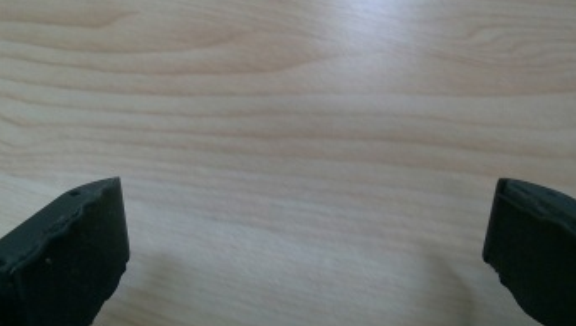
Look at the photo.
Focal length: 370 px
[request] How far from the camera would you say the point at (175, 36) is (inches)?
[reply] ~6 in
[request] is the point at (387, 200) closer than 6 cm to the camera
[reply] no
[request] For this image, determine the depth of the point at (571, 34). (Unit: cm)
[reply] ~16 cm
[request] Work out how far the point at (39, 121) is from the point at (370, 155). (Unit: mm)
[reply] ~118 mm
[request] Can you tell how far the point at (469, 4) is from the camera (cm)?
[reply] ~17 cm
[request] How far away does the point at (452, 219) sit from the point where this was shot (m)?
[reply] ~0.12 m
